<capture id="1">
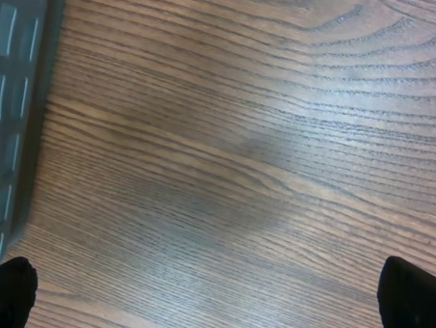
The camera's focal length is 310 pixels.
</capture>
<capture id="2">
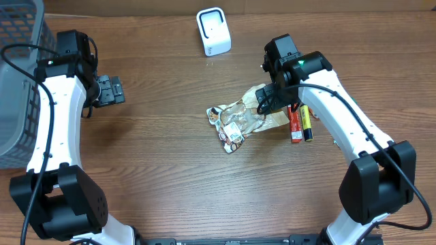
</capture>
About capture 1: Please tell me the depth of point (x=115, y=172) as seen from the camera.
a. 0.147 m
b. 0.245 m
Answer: b
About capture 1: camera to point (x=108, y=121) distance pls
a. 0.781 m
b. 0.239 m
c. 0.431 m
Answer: b
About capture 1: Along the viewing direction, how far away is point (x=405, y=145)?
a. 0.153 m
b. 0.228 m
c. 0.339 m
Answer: b
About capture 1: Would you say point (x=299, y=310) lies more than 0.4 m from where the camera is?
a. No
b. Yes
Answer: a
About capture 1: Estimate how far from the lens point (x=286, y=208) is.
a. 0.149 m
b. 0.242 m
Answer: b
